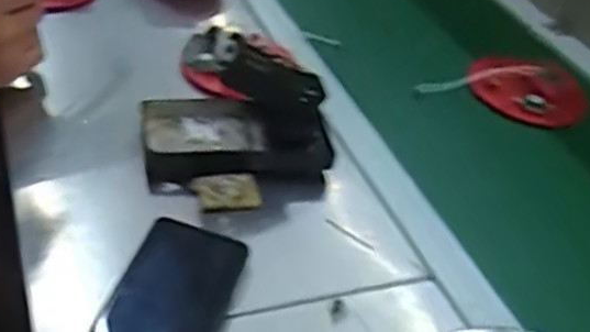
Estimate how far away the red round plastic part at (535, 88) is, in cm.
78.8
